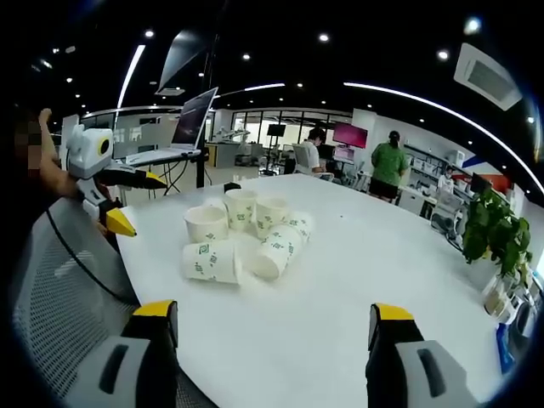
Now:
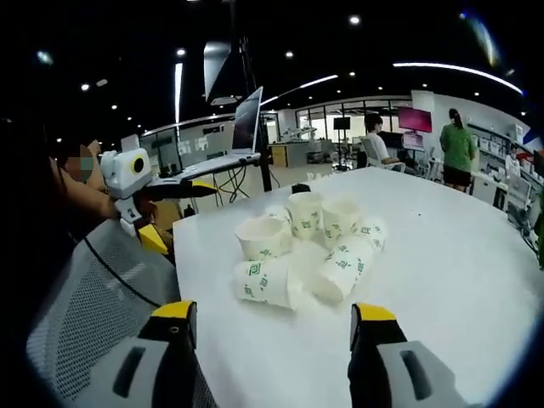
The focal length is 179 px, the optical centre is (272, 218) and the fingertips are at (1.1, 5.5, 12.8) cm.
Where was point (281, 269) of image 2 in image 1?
[228, 248]
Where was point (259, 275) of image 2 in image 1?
[209, 253]
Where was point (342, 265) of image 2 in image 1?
[276, 247]
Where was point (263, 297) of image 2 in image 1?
[211, 274]
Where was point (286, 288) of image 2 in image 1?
[233, 265]
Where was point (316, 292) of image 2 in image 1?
[255, 271]
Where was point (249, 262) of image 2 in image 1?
[196, 243]
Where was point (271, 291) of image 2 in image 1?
[219, 268]
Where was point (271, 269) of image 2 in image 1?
[219, 248]
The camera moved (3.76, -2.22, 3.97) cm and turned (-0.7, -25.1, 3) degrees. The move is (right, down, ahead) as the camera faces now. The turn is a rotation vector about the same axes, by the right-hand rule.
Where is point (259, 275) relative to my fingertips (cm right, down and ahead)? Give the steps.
In image 1: (209, 253)
Lens distortion: too large to triangulate
Depth by eye ≈ 21.0 cm
Right of the camera ≈ -1.6 cm
Down from the camera ≈ 6.9 cm
Offset = (right, down, depth) − fingertips = (-1.6, 6.9, 21.0) − (1.1, 5.5, 12.8) = (-2.7, 1.4, 8.2) cm
Between the fingers? no
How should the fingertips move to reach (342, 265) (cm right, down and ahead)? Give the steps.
In image 1: (276, 247)
Lens distortion: too large to triangulate
Depth by eye ≈ 20.8 cm
Right of the camera ≈ 8.7 cm
Down from the camera ≈ 5.9 cm
Offset = (right, down, depth) − fingertips = (8.7, 5.9, 20.8) − (1.1, 5.5, 12.8) = (7.6, 0.4, 8.0) cm
Between the fingers? no
